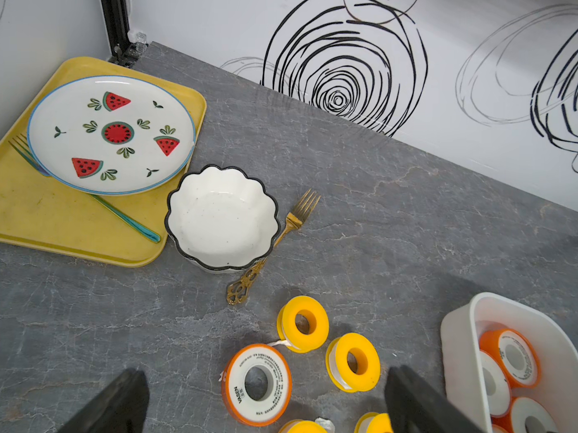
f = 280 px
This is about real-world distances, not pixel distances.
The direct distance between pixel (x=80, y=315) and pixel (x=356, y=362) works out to 32.1 cm.
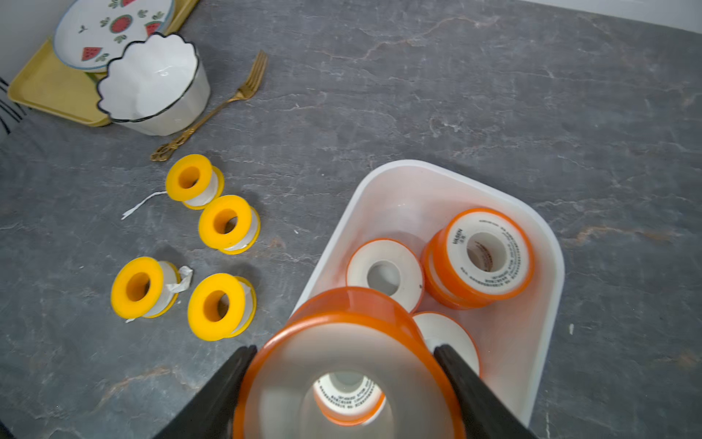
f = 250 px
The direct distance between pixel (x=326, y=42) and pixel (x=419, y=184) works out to 27.1 cm.
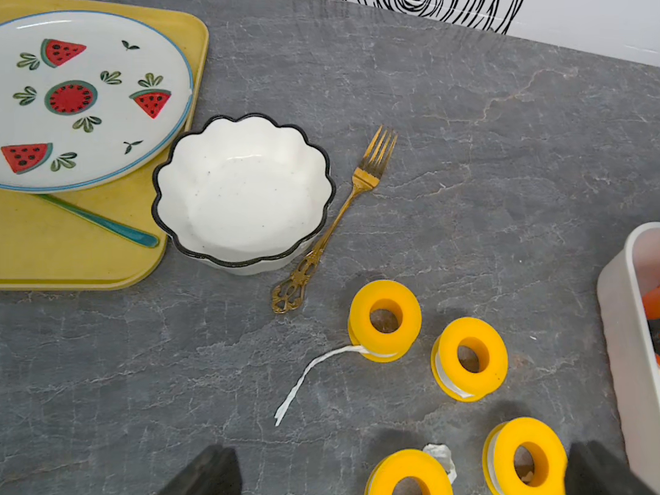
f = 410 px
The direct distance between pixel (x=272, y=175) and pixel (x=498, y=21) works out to 41.0 cm.
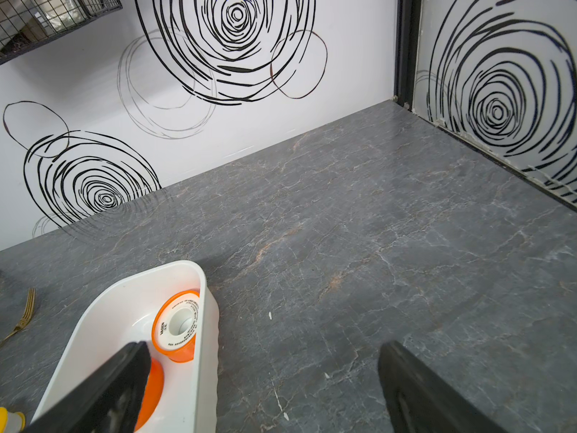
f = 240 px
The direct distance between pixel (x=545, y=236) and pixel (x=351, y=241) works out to 18.5 cm.
